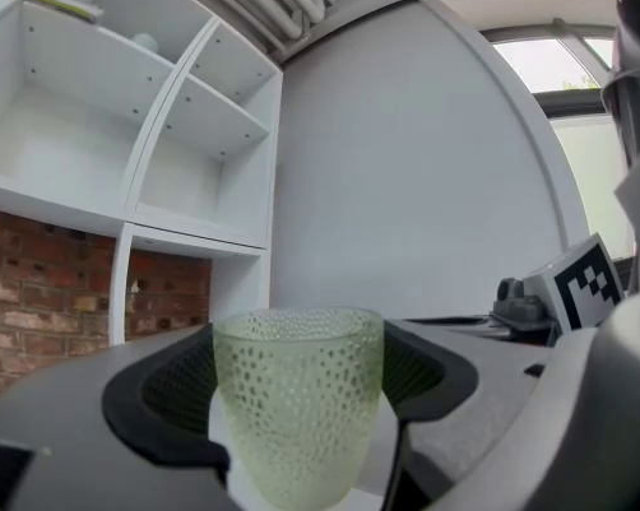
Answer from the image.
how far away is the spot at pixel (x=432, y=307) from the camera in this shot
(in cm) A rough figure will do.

Approximately 51 cm

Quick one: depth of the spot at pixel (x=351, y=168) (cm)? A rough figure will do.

Approximately 68 cm

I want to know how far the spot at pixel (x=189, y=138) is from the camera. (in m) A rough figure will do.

Approximately 0.41 m

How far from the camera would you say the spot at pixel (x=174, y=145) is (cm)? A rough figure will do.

Approximately 41 cm

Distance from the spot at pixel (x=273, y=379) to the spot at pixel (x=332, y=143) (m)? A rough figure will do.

Approximately 0.85 m

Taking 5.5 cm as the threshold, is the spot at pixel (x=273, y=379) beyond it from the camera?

Yep

